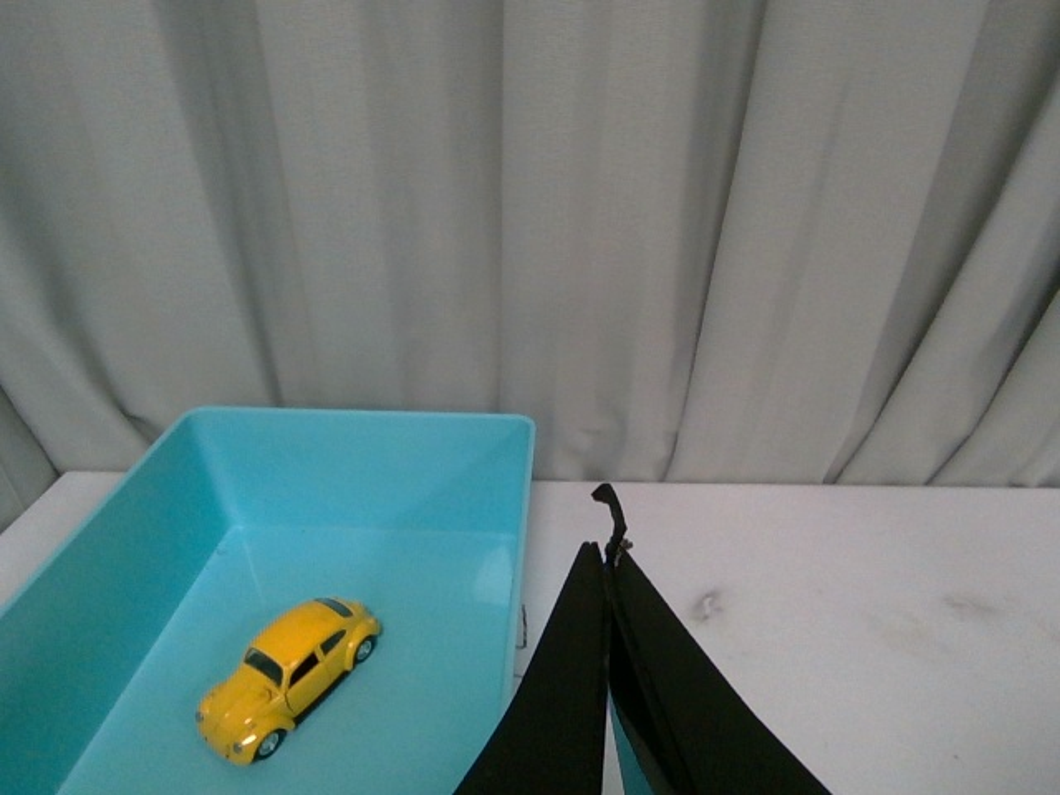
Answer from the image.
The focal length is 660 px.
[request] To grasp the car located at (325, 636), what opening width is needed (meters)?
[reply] Roughly 0.05 meters.
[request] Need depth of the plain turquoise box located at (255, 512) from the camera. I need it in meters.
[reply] Roughly 0.49 meters.
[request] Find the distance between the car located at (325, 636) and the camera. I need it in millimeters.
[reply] Roughly 364 millimeters.
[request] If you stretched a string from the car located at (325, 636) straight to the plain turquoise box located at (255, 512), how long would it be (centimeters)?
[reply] Roughly 16 centimeters.
